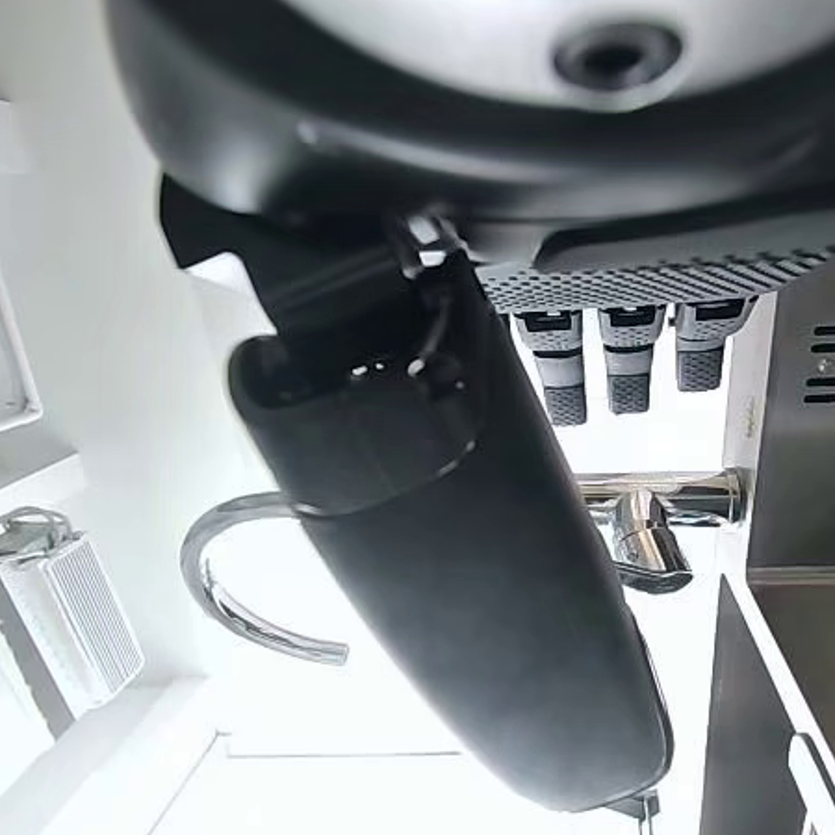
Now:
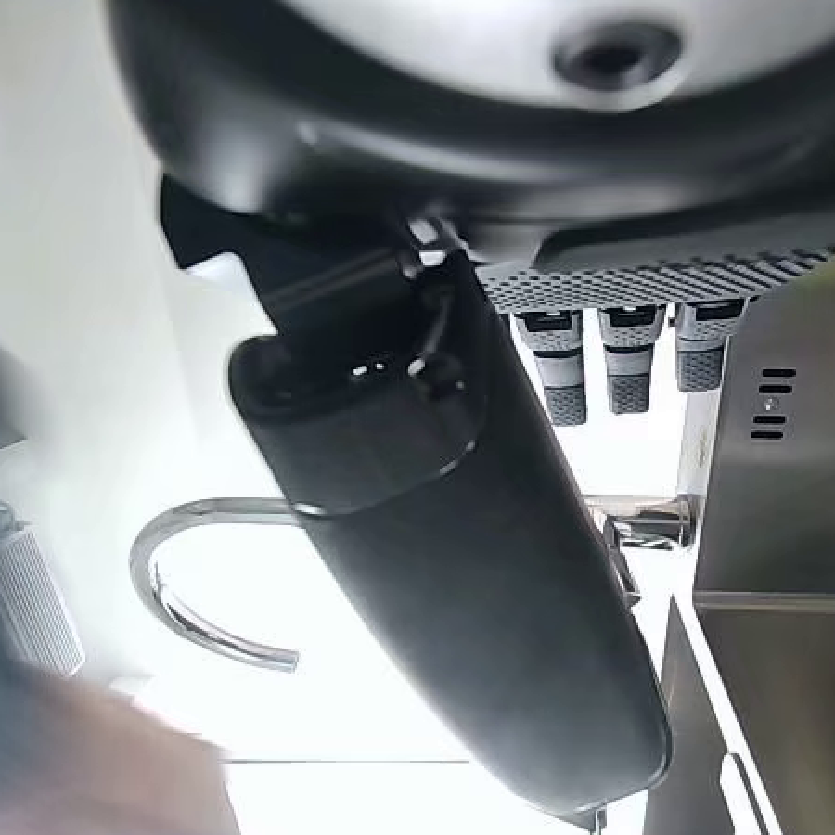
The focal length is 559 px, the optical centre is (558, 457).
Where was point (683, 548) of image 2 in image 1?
[733, 524]
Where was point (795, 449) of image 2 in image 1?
out of view
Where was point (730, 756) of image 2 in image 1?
[798, 736]
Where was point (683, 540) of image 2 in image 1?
[733, 516]
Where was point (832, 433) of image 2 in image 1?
out of view
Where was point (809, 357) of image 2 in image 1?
out of view
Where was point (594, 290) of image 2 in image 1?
on the gripper
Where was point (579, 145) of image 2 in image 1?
on the gripper
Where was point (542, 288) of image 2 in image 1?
on the gripper
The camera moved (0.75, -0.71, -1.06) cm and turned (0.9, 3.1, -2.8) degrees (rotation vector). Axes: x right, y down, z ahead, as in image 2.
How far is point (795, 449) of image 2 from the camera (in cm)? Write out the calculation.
Same point in image 1: out of view, so can't triangulate
Depth by eye ≈ 39.6 cm
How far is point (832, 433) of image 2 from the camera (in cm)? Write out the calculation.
Same point in image 1: out of view, so can't triangulate
Depth by eye ≈ 39.2 cm
